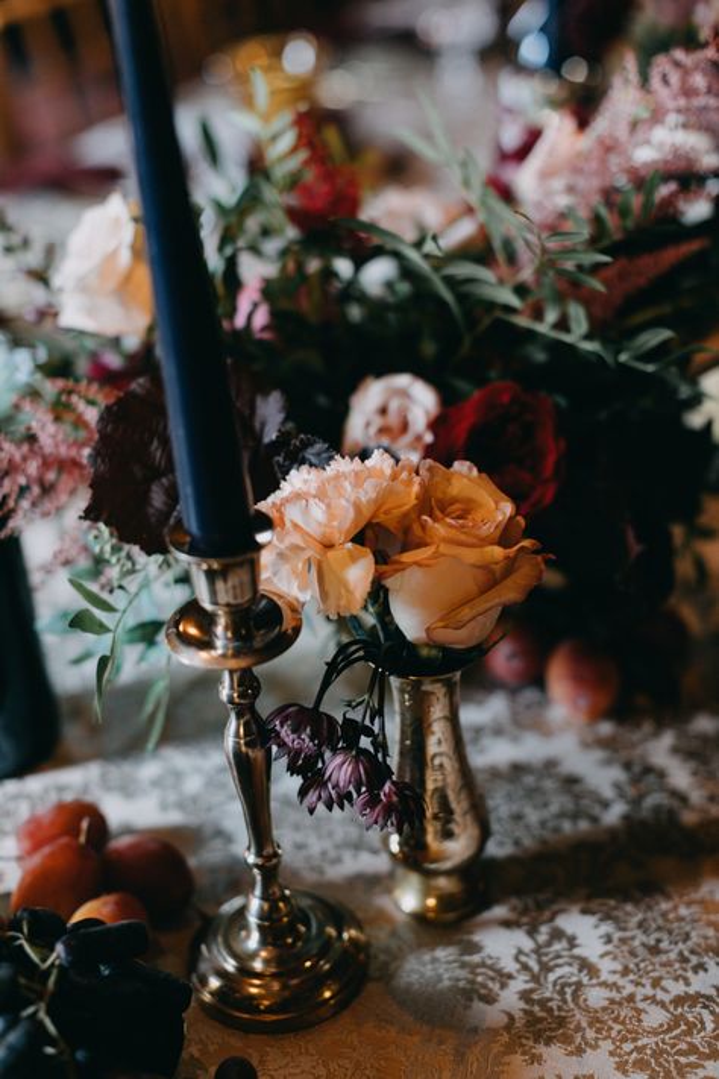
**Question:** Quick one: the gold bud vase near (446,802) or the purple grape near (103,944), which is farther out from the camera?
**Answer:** The gold bud vase.

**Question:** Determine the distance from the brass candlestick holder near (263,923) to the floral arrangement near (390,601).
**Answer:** Approximately 6.2 inches.

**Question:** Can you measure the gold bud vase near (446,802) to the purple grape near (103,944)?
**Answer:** Approximately 6.7 inches.

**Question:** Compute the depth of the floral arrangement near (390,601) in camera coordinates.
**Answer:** Approximately 25.6 inches.

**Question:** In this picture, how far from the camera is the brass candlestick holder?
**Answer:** Approximately 27.7 inches.

